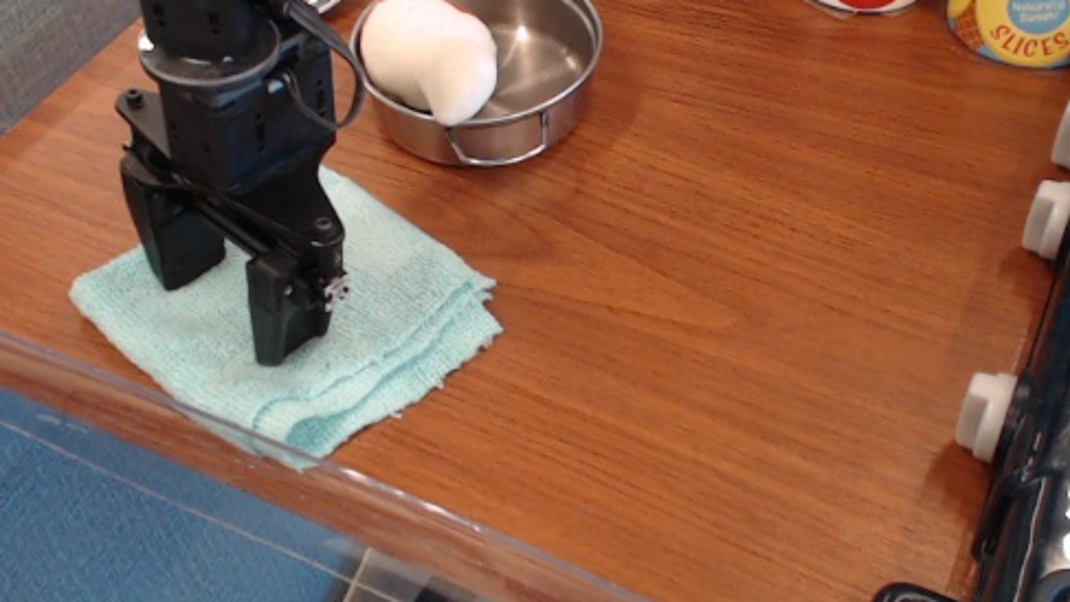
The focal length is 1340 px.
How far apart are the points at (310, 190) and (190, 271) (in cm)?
8.4
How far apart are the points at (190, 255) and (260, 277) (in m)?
0.069
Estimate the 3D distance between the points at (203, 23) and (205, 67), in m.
0.013
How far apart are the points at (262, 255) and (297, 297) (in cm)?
1.8
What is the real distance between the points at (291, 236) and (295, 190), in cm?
1.4
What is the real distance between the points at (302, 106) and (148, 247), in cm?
8.6
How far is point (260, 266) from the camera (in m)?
0.408
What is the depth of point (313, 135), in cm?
42.6
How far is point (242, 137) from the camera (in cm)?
40.2
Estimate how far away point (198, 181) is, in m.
0.412
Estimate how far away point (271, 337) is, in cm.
42.6
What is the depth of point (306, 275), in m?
0.409
